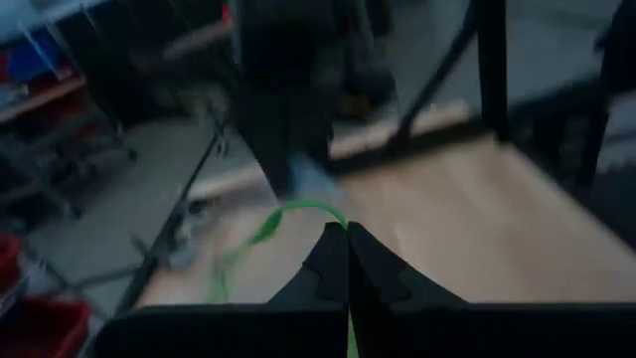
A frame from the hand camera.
**Distance between the point at (330, 55) and the point at (68, 69) please
[m]**
5.13 m

**Give me the depth of the point at (48, 58). [m]**
3.92 m

**depth from camera for the point at (437, 146)
[m]**
0.66 m

**From where this photo was taken, how far away is the point at (344, 268) (m)?**
0.07 m

